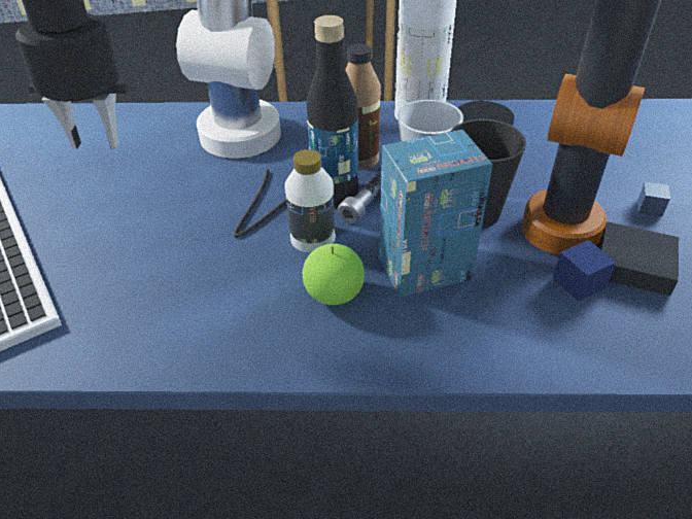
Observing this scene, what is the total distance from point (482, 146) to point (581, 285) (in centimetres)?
21.1

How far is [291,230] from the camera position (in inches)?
28.46

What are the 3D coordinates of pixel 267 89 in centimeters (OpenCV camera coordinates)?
(-30.3, -65.6, 236.4)

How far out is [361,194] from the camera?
2.527 ft

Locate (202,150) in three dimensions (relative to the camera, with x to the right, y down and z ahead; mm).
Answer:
(-209, -158, 892)

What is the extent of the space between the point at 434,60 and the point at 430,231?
0.343m

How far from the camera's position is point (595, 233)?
0.699m

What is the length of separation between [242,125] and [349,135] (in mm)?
210

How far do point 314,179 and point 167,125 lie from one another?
0.384 metres

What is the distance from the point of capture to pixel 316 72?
68.7 cm

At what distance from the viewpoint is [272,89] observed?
2.363 metres

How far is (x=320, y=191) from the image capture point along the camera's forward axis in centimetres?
67.7

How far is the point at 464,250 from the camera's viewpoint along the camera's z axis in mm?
657

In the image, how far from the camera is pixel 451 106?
31.87 inches
